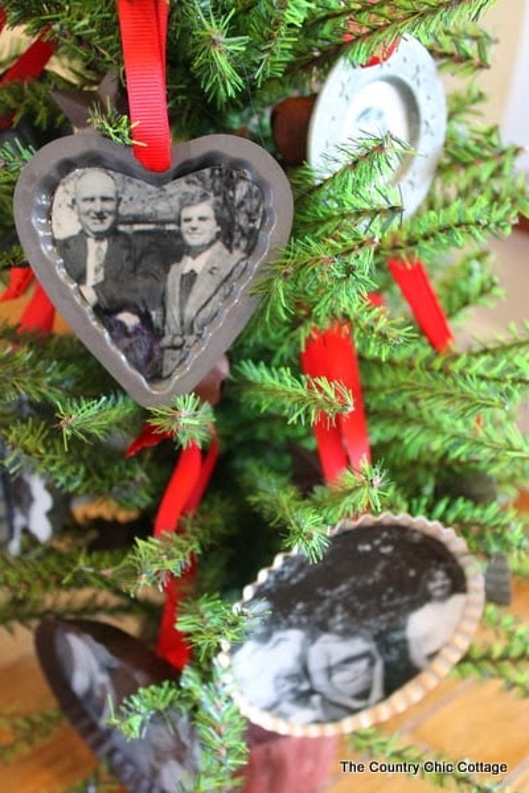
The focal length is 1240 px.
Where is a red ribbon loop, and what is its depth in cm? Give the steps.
Pixel: (168, 521)
Endpoints: (168, 434), (173, 664)
Apparent span = √((173 − 168)² + (664 − 434)²) = 230 px
True span ≈ 8.6 cm
Depth = focal length × true span / apparent span = 1240 × 8.6 / 230 = 46.4 cm
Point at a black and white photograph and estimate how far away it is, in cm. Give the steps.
Pixel: (347, 624)
Endpoints: (238, 693), (452, 555)
Apparent span = √((452 − 238)² + (693 − 555)²) = 255 px
True span ≈ 9.6 cm
Depth = focal length × true span / apparent span = 1240 × 9.6 / 255 = 46.7 cm
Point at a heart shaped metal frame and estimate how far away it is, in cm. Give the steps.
Pixel: (128, 169)
Endpoints: (15, 206), (258, 272)
Apparent span = √((258 − 15)² + (272 − 206)²) = 252 px
True span ≈ 8.2 cm
Depth = focal length × true span / apparent span = 1240 × 8.2 / 252 = 40.3 cm
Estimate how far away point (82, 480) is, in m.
0.48
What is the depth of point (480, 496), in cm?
50.9
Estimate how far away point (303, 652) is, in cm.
46.4
